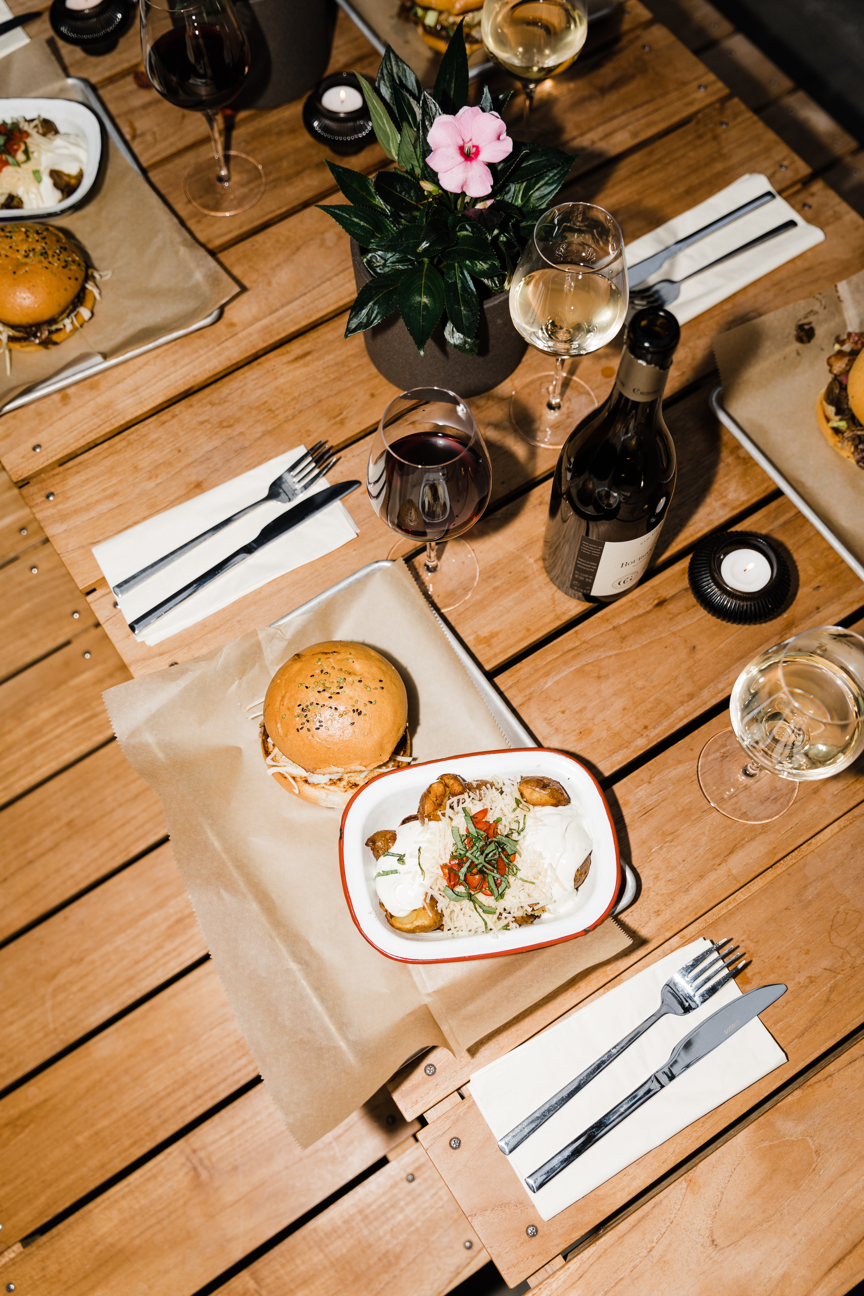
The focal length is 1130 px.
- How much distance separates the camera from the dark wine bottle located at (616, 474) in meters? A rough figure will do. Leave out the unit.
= 0.75
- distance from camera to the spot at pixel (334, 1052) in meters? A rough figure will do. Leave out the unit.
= 0.72
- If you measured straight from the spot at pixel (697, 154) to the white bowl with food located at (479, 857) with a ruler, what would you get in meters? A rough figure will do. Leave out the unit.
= 0.66
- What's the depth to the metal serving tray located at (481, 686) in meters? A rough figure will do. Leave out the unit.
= 0.81
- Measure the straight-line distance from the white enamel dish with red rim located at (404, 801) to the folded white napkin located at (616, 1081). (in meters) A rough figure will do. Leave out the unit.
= 0.23
